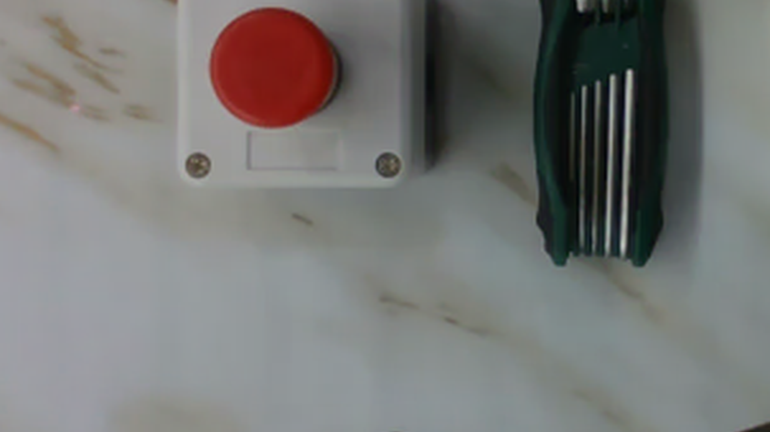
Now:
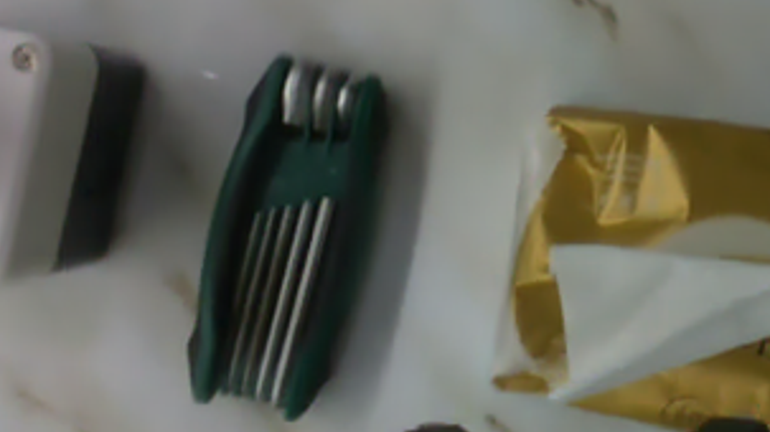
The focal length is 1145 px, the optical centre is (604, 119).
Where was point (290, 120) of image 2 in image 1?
[584, 8]
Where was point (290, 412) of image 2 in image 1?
[638, 260]
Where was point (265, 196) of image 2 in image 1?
[575, 79]
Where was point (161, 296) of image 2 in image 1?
[494, 187]
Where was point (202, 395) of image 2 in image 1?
[559, 259]
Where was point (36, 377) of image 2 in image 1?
[397, 283]
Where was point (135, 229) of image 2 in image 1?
[460, 134]
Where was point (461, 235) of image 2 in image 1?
[742, 84]
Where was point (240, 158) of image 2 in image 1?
[549, 49]
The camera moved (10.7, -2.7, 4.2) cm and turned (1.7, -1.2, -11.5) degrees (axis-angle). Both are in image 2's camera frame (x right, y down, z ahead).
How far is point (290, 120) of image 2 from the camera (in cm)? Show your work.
Same point in image 1: (584, 8)
Lens distortion: small
With the camera's turn undone = (584, 8) rotated by (-1.7, 1.2, 11.5) degrees = (627, 43)
Parallax in x = 627 − 290 = 337 px
Pixels from centre = 627 − 604 = 23 px
Depth = (focal length × move right − pixels from centre × move ahead) / parallax = (1145 × 10.7 − 23 × 4.2) / 337 = (12251.5 − 96.6) / 337 = 12154.9 / 337 = 36.1 cm
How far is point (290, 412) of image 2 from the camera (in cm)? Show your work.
Same point in image 1: (638, 260)
Lens distortion: small
With the camera's turn undone = (638, 260) rotated by (-1.7, 1.2, 11.5) degrees = (630, 301)
Parallax in x = 630 − 290 = 340 px
Pixels from centre = 630 − 604 = 26 px
Depth = (focal length × move right − pixels from centre × move ahead) / parallax = (1145 × 10.7 − 26 × 4.2) / 340 = (12251.5 − 109.2) / 340 = 12142.3 / 340 = 35.7 cm
